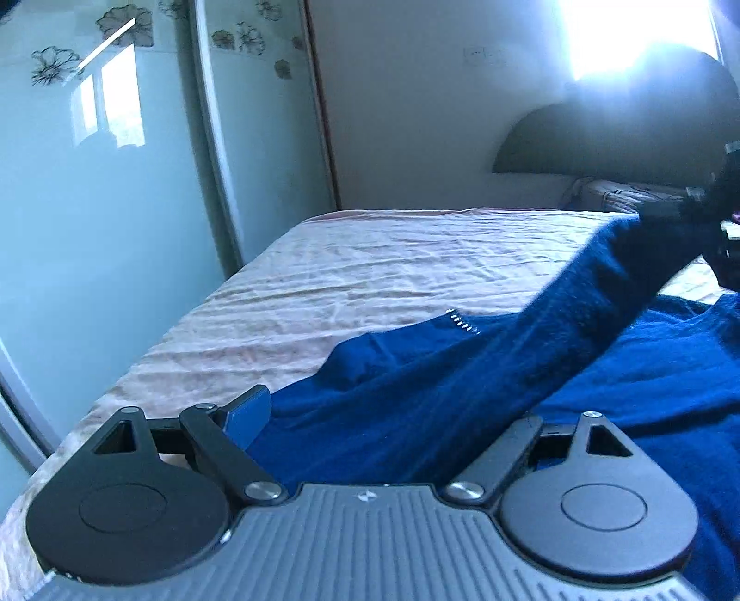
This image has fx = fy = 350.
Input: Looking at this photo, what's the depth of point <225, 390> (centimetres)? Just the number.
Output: 26.6
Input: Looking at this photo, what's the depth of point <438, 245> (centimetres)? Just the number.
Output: 51.1
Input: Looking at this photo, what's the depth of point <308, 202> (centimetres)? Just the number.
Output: 135.9
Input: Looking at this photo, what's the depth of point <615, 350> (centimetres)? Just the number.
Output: 22.8
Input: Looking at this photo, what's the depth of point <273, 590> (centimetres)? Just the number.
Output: 3.5
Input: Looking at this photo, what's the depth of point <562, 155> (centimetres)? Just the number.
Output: 121.3
